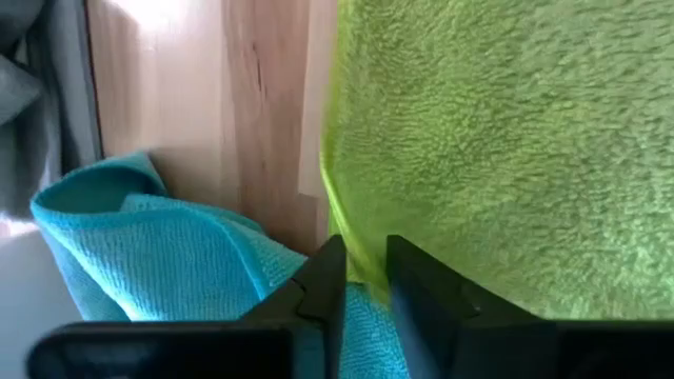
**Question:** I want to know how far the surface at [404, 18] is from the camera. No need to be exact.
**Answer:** about 11 centimeters

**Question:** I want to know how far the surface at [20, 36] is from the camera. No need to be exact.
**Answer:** about 18 centimeters

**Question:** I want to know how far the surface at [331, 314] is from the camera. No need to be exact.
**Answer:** about 6 centimeters

